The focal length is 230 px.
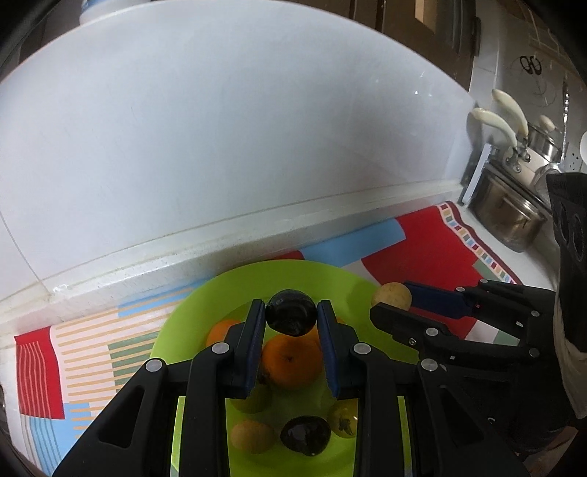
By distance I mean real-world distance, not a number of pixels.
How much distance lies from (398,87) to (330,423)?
0.303 m

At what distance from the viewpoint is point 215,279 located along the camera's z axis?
18.9 centimetres

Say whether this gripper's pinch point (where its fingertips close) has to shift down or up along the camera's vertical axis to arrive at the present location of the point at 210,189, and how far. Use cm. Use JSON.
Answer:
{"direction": "up", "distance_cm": 8.1}

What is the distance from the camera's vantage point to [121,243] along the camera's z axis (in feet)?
0.490

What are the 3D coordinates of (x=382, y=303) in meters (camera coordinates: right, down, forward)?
(0.057, 0.034, 0.130)

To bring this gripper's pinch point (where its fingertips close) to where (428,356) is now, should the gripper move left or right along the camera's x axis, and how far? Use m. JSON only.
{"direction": "right", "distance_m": 0.066}

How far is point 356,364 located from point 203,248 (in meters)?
0.158

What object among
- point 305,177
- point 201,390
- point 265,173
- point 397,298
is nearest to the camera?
point 201,390

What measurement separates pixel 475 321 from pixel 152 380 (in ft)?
0.991

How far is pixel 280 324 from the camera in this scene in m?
0.114

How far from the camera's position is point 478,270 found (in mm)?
255

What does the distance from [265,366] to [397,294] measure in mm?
97

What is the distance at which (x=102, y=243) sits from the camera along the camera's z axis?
138 mm

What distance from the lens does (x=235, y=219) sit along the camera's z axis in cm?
19.5

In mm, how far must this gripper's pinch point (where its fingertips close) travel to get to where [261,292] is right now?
67

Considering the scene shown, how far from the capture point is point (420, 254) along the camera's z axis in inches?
10.36

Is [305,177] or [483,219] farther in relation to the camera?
[483,219]

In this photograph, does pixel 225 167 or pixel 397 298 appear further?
pixel 225 167

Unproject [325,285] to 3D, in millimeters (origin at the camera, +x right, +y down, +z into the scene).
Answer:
(31, 33, 202)

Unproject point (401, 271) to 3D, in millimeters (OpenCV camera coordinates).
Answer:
(129, 26, 241)

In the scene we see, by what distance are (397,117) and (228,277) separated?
246 millimetres

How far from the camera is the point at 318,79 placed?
14.0cm

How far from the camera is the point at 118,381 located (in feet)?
0.398

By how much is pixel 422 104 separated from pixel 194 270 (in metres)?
0.319

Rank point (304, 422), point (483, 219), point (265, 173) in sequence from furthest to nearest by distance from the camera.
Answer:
point (483, 219), point (265, 173), point (304, 422)

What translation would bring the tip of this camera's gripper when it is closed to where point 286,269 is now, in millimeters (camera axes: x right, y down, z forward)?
(-4, -16, 79)

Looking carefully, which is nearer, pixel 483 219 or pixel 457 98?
pixel 457 98
